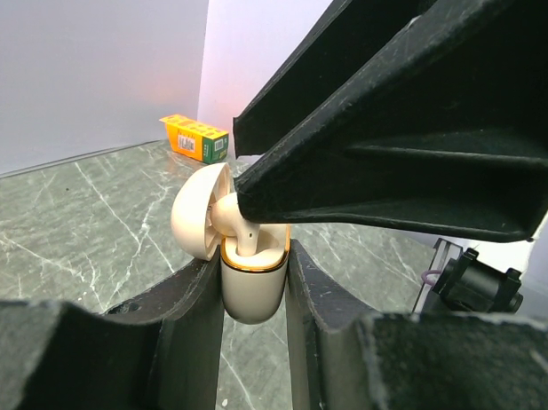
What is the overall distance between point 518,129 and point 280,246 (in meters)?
0.073

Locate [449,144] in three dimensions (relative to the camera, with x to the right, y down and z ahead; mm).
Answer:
(43, -15, 84)

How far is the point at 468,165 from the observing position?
0.303ft

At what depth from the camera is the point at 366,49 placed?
116mm

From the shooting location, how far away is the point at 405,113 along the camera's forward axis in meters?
0.080

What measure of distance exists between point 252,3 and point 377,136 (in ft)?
2.772

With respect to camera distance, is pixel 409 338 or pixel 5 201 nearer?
pixel 409 338

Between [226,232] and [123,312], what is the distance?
0.151 feet

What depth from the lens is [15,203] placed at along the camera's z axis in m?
0.572

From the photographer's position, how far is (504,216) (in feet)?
0.308

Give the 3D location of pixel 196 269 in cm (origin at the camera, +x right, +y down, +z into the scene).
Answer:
(-2.3, 2.0, 10.6)

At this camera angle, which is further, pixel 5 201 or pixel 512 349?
pixel 5 201

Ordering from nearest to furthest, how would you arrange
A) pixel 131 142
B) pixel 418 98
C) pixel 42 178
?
pixel 418 98, pixel 42 178, pixel 131 142

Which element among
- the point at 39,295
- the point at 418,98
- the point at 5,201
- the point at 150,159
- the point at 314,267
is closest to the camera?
the point at 418,98

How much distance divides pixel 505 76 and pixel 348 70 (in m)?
0.054

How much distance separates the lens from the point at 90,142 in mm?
775

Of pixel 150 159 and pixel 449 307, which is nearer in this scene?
pixel 449 307

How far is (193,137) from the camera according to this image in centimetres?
82.4

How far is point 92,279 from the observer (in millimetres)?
468

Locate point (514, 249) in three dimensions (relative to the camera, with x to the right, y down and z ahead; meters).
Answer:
(0.273, 0.051, 0.391)

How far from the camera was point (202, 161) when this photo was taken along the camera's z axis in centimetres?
84.2

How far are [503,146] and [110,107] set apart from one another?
839mm

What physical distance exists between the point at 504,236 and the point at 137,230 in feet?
1.850
